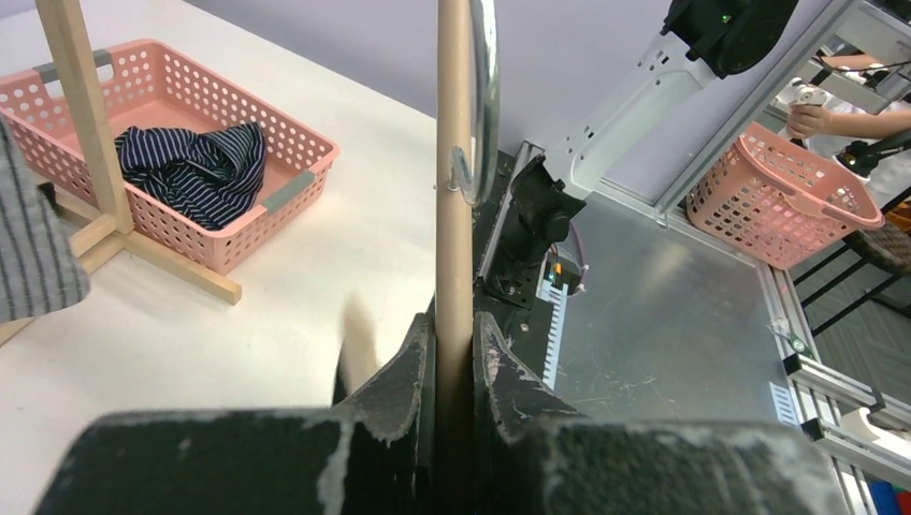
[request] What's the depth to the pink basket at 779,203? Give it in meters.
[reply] 0.804
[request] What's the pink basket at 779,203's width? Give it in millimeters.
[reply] 251
